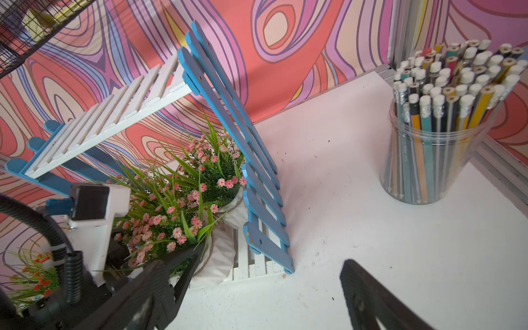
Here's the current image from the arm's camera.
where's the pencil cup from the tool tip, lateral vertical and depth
Right 19.3 cm, up 0.2 cm, forward 12.8 cm

